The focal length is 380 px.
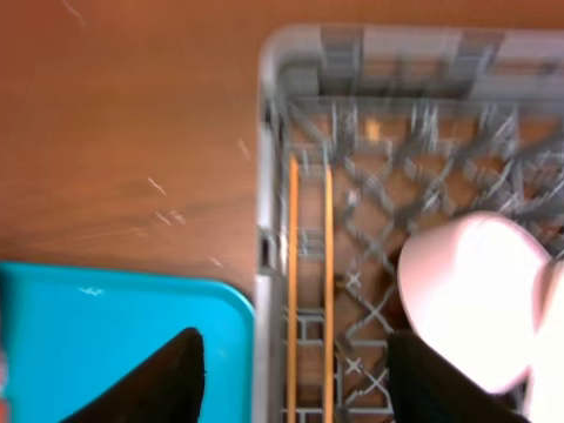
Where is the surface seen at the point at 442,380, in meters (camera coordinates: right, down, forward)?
(0.028, 0.030, 0.066)

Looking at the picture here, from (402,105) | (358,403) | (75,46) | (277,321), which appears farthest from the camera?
(75,46)

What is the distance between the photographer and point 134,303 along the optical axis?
33.1 cm

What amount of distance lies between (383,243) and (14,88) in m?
0.376

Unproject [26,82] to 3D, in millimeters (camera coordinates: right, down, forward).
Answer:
(-246, -124, 372)

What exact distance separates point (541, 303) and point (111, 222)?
1.094 feet

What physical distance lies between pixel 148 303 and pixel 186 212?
3.34 inches

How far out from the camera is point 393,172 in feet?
1.080

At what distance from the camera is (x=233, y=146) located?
35.3 cm

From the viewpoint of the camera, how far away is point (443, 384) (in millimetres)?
64

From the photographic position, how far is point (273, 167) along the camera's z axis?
247 millimetres

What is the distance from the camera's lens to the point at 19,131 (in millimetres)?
364

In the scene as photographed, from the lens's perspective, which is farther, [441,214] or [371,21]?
[371,21]

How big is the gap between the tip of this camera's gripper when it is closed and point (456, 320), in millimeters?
165

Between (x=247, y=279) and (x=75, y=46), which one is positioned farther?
(x=75, y=46)

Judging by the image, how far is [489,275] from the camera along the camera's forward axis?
22.1 cm

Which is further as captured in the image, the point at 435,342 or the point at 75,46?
the point at 75,46

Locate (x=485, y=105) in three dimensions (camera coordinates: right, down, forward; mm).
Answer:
(176, -92, 320)

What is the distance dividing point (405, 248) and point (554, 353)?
10.1 cm

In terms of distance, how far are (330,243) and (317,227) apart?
0.021m

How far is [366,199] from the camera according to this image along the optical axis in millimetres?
330

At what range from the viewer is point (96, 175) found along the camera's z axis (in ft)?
1.162

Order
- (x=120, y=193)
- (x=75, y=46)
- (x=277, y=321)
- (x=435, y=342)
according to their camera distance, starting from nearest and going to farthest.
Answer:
1. (x=435, y=342)
2. (x=277, y=321)
3. (x=120, y=193)
4. (x=75, y=46)

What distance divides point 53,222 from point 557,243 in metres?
0.442

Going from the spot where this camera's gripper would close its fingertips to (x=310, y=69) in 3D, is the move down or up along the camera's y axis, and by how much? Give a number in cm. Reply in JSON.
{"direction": "up", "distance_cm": 14.1}

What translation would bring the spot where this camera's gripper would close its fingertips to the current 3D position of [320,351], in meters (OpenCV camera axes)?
(0.028, 0.079, 0.214)

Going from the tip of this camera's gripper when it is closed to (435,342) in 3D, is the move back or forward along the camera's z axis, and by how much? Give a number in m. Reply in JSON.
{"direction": "forward", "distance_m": 0.130}
